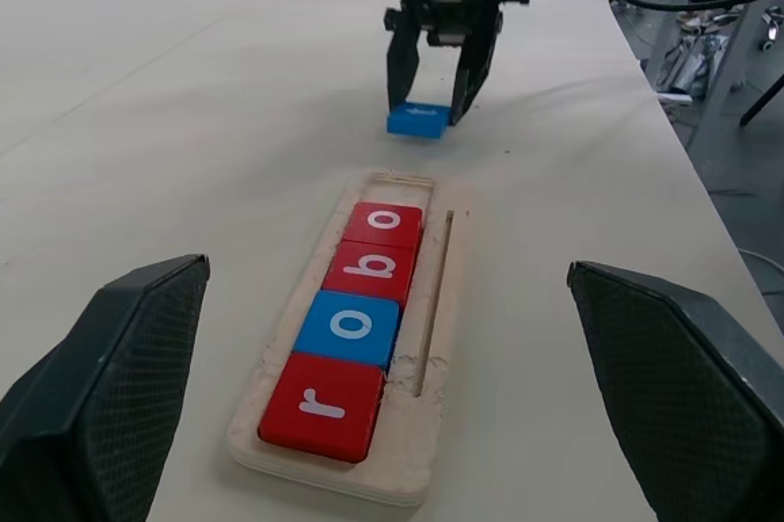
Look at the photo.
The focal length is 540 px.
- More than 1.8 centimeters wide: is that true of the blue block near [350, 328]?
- Yes
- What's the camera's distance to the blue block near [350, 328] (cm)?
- 17.1 centimeters
